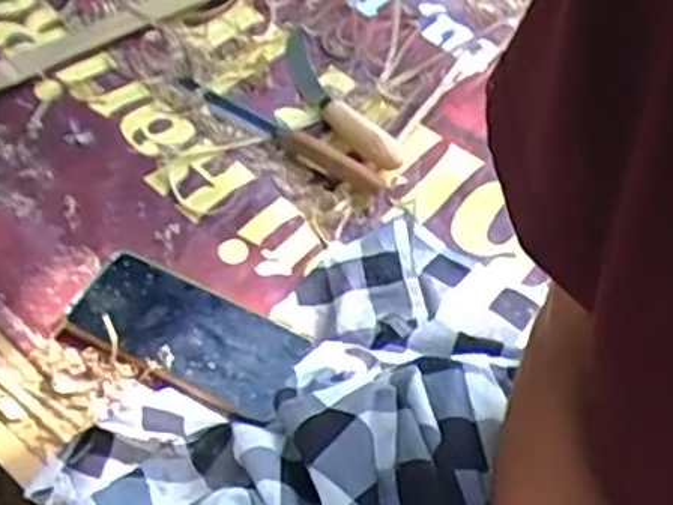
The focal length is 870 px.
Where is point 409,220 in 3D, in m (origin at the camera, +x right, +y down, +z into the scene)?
(0.057, -0.025, 0.679)

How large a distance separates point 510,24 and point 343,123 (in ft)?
0.719

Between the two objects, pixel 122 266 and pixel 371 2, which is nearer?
pixel 122 266

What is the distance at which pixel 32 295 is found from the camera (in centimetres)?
65.0

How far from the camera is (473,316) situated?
2.105 feet

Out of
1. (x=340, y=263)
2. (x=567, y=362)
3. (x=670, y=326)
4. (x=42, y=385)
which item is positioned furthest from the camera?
(x=340, y=263)

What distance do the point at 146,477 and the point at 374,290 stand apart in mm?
241

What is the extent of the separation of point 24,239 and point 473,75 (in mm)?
418

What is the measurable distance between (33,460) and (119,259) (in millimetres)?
167

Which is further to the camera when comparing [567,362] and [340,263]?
[340,263]

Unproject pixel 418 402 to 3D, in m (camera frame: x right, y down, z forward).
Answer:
(0.038, 0.070, 0.405)

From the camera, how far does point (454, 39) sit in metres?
0.829

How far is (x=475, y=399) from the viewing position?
1.387 ft

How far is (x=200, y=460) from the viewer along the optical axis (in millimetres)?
454

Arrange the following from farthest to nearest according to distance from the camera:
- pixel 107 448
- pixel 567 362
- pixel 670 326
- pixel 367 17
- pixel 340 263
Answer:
pixel 367 17
pixel 340 263
pixel 107 448
pixel 567 362
pixel 670 326

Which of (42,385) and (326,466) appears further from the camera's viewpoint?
(42,385)

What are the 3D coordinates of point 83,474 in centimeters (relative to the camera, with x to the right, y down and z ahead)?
(-15.5, 13.6, 53.6)

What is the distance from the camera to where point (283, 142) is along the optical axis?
75.6 cm

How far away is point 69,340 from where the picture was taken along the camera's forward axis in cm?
61.9

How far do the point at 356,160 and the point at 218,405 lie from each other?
0.258m

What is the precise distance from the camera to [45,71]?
790 millimetres

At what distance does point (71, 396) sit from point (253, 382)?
4.82 inches

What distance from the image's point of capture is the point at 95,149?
0.739 m
